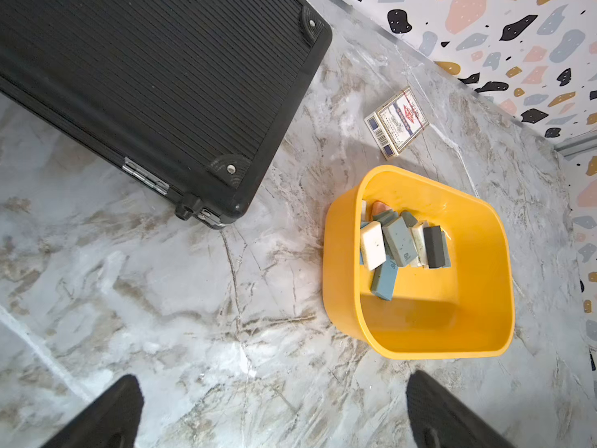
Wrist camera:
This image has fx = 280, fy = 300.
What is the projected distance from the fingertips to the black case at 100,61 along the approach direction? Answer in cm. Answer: About 13.0cm.
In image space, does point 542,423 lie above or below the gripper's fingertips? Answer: Below.
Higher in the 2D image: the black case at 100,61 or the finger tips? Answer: The black case at 100,61.
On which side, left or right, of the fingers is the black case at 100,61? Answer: Left.
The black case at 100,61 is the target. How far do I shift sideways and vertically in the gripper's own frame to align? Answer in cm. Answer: Left by 10.6cm, then up by 9.9cm.
